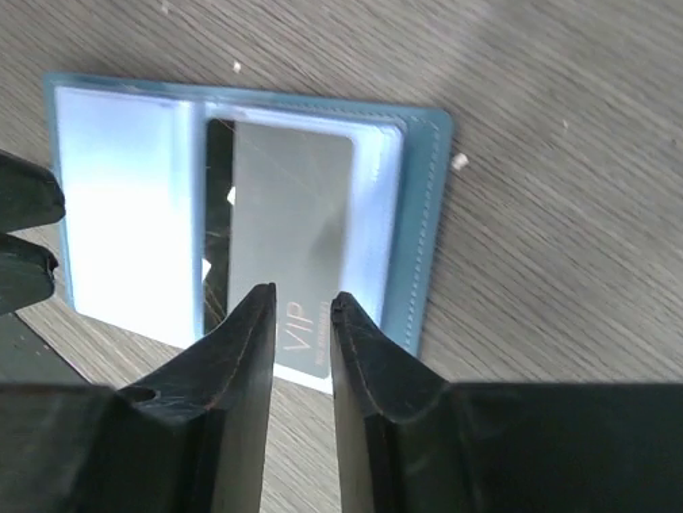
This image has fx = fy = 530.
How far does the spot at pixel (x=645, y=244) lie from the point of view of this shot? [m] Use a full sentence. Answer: The camera is separated from the spot at pixel (x=645, y=244) by 0.149 m.
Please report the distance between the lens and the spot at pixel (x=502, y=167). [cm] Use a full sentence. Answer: The distance between the lens and the spot at pixel (x=502, y=167) is 15.5 cm.
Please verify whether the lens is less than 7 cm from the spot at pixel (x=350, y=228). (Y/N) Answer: N
